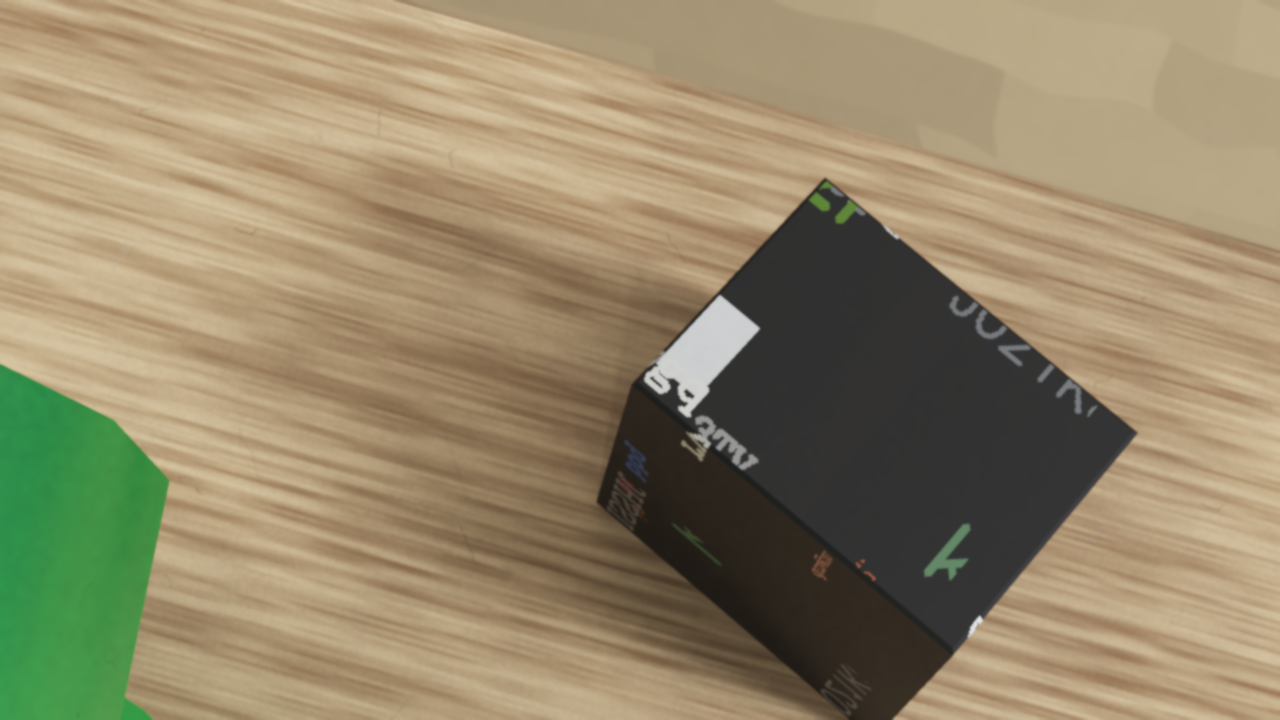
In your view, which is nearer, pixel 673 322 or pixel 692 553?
pixel 692 553

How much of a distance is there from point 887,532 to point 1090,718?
0.088 metres

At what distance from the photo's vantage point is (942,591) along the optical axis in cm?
40.7

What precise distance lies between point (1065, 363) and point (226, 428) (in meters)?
0.166

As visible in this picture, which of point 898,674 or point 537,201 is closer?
point 898,674

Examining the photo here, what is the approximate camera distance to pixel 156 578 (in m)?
0.465

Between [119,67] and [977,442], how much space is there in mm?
195

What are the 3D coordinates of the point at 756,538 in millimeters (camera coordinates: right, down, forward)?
(20, 31, 429)

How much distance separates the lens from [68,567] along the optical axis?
0.860 feet

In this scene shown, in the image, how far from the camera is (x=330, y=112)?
501 mm

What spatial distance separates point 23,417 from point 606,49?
1.060m

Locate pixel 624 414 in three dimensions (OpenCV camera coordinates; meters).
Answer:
(-0.003, 0.009, 0.429)

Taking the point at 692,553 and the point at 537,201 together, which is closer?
the point at 692,553

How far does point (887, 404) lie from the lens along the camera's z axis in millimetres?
418

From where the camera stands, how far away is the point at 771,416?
415 mm

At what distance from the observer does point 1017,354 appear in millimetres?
423

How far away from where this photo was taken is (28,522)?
258mm

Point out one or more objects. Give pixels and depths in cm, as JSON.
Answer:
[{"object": "box", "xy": [853, 456], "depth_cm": 41.4}]
